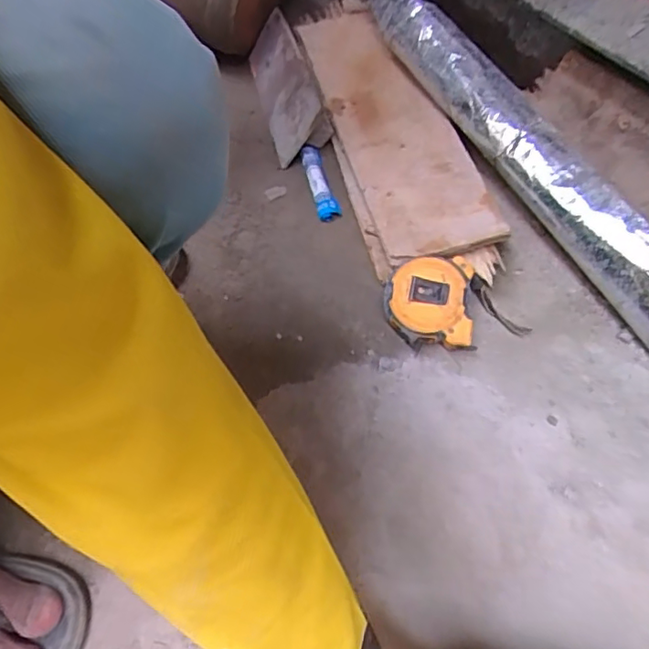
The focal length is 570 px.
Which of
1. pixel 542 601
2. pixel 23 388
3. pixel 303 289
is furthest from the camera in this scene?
pixel 303 289

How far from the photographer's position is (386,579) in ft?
1.460

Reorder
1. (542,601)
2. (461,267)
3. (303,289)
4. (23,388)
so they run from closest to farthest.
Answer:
(23,388)
(542,601)
(461,267)
(303,289)

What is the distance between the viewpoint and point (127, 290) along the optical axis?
17.5 cm

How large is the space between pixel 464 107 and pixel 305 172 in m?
0.179

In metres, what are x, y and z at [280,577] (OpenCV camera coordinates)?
(-0.017, 0.097, 0.220)

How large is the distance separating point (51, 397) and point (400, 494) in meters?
0.345

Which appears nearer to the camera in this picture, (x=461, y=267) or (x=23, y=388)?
(x=23, y=388)

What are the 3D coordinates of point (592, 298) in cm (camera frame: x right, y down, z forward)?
(25.7, -2.5, 54.4)

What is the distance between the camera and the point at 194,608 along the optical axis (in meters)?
0.225

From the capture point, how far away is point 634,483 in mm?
463

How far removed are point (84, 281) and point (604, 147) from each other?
547mm

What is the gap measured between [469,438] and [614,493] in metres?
0.120

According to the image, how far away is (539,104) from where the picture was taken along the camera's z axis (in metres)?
0.591

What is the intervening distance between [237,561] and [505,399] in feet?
1.114

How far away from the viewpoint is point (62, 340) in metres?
0.166

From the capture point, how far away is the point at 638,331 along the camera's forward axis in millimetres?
502

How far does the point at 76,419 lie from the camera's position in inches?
7.06

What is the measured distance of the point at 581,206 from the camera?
52.3cm

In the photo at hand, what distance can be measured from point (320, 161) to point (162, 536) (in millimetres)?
500

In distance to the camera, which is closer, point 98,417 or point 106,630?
point 98,417

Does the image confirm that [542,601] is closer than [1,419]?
No

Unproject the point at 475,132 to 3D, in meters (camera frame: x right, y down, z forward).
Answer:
(0.155, -0.196, 0.581)
